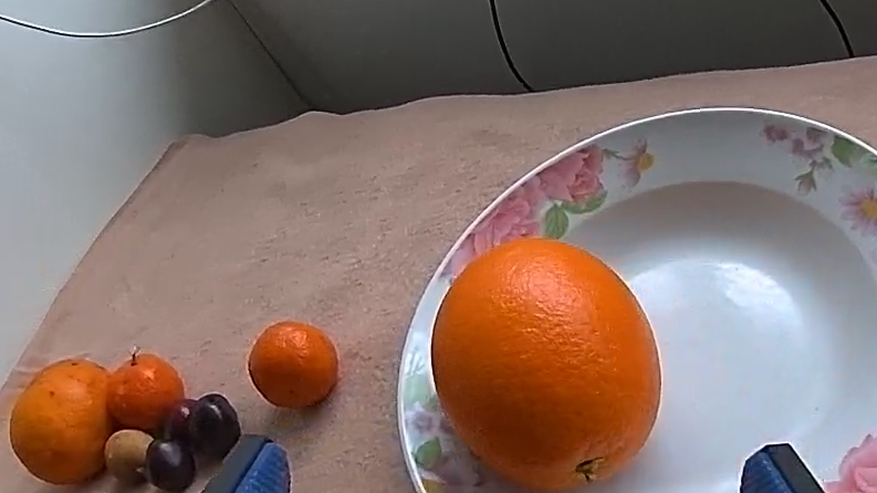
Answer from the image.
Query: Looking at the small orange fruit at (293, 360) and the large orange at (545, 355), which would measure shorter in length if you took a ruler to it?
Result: The small orange fruit
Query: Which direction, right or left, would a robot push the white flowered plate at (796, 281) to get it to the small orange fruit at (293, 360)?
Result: Left
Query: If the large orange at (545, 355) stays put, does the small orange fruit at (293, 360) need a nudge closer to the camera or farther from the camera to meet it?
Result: Closer
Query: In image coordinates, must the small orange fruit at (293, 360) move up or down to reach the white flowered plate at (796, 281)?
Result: Up
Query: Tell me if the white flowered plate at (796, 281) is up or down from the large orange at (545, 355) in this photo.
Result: Up
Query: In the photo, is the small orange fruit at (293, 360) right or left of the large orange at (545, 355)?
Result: Left
